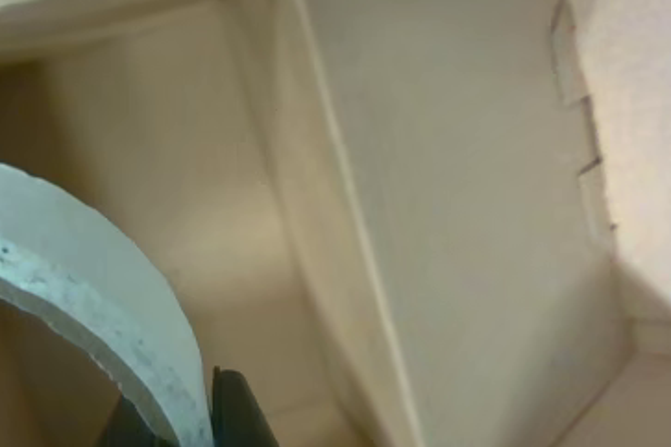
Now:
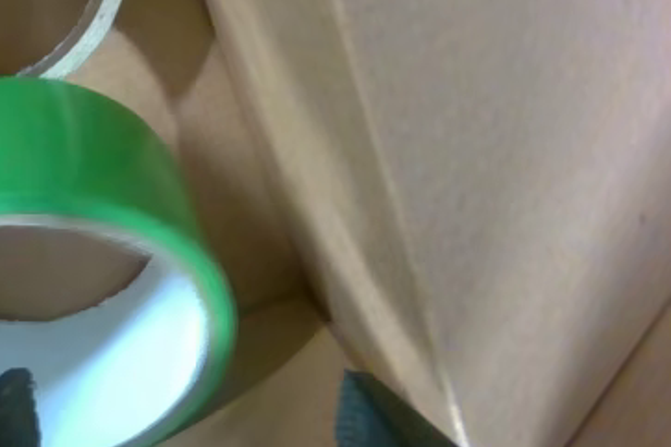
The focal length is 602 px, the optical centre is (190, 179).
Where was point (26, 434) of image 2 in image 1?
on the gripper
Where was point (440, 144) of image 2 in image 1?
[415, 315]
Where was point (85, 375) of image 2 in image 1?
out of view
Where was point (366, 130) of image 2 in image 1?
[377, 306]
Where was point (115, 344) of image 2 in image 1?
hidden
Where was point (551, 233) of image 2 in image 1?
[484, 366]
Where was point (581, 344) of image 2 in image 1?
[508, 437]
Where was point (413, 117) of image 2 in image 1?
[400, 301]
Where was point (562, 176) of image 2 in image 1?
[491, 333]
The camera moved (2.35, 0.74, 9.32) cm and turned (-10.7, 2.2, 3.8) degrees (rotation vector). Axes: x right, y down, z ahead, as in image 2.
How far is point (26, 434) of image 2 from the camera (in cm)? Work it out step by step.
In image 1: it moves with the camera, so can't triangulate
Depth ≈ 9.1 cm
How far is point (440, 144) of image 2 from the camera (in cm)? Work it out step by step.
In image 1: (415, 315)
Lens distortion: small
Without the rotation = (415, 315) rotated by (10.7, -2.2, -3.8) degrees = (389, 186)
Parallax in x = 389 - 440 = -51 px
Pixels from centre = 389 - 190 = 199 px
Depth = (focal length × move right - pixels from centre × move ahead) / parallax = (602 × 2.35 - 199 × 9.32) / (-51) = (1414.7 - 1854.68) / (-51) = -439.98 / (-51) = 8.6 cm
